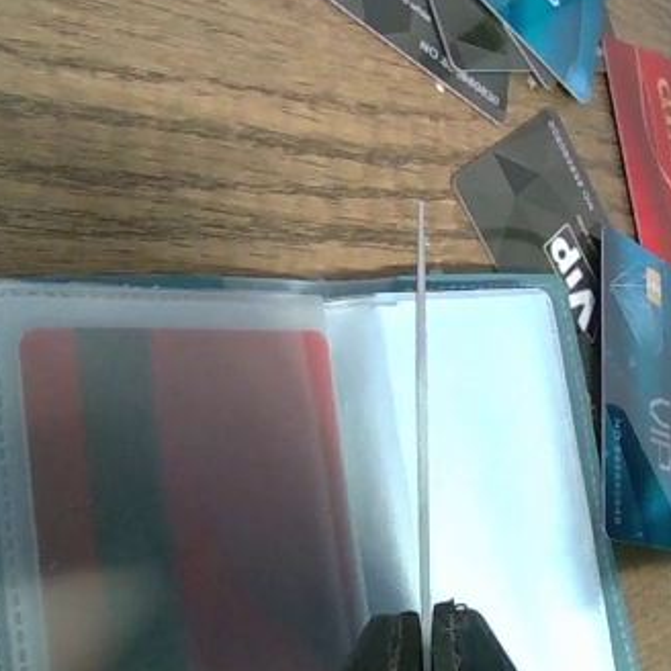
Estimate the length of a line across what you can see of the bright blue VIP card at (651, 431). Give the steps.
Real size ≈ 8.5 cm
Endpoints: (647, 253), (654, 548)
Size in the image = √((654 − 647)² + (548 − 253)²) = 295 px
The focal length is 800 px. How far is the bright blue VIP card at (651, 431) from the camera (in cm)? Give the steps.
Depth = focal length × real size ÷ size in the image = 800 × 8.5 ÷ 295 = 23.1 cm
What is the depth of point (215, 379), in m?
0.119
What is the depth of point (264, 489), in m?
0.122
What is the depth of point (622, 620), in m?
0.198
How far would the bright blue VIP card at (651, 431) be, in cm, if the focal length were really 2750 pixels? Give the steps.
Depth = focal length × real size ÷ size in the image = 2750 × 8.5 ÷ 295 = 79.2 cm
